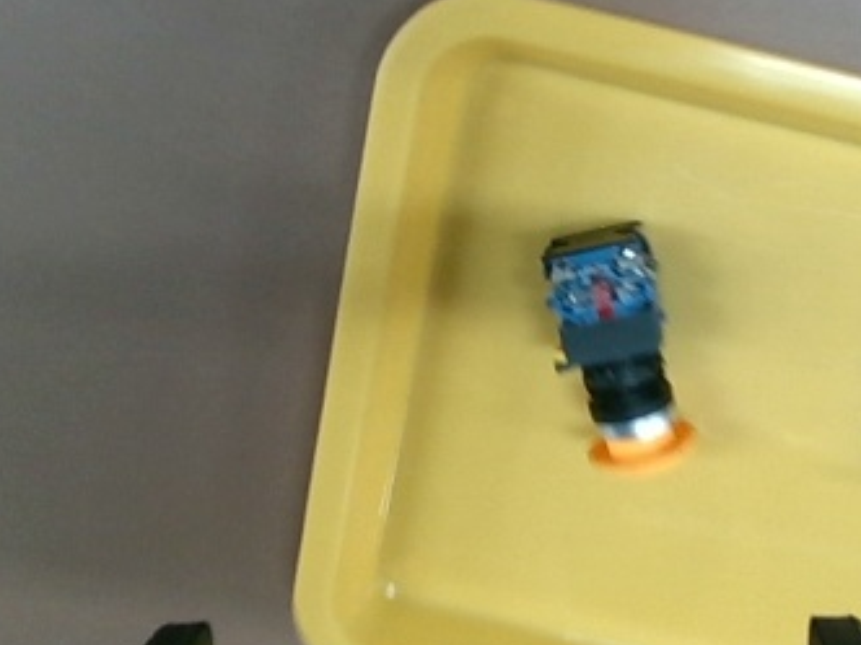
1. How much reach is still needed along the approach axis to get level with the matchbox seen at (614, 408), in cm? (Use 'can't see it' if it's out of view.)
can't see it
